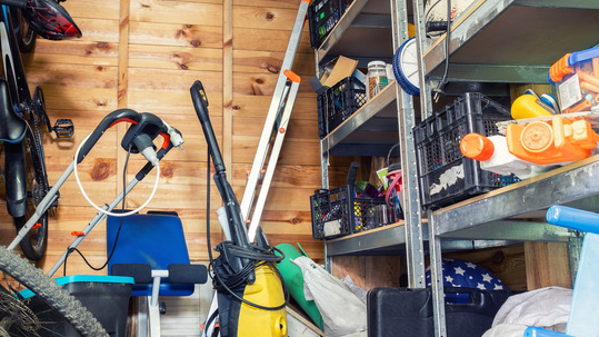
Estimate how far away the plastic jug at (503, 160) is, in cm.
124.0
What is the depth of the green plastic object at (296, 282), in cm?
246.5
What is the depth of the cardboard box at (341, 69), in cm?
273.4
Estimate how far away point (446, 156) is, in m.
1.491
